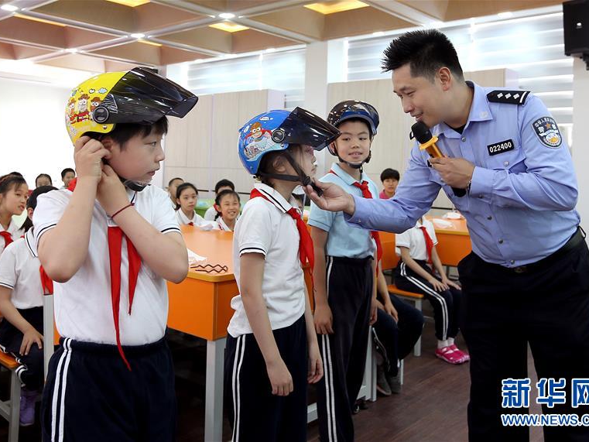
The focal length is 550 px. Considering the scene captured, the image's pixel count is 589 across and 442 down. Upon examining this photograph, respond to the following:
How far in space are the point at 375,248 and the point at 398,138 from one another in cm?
479

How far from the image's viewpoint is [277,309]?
169cm

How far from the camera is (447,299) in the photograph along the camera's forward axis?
3.80 m

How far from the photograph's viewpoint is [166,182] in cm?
1005

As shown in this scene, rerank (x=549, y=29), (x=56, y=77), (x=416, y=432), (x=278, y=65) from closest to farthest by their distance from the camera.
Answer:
1. (x=416, y=432)
2. (x=549, y=29)
3. (x=278, y=65)
4. (x=56, y=77)

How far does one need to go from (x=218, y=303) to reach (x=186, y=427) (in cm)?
82

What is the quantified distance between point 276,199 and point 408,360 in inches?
97.9

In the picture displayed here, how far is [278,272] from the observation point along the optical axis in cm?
170

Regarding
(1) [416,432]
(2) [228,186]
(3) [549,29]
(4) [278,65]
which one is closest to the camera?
(1) [416,432]

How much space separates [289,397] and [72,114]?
1077mm

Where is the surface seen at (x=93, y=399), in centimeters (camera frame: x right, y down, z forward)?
(-42, 38, 114)

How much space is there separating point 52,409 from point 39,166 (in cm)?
1191

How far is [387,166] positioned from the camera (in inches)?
278

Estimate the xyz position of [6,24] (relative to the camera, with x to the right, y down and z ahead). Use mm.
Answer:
(-3989, -2724, 7449)

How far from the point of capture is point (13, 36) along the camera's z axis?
7633 mm

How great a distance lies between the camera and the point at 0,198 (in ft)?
9.47

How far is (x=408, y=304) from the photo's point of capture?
3.48 meters

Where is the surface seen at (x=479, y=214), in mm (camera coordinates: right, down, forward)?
(549, -21, 1648)

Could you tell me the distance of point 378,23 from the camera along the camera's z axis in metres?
6.74

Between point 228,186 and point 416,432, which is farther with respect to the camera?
point 228,186

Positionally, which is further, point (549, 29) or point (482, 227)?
point (549, 29)

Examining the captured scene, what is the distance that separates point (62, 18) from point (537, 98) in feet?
20.5
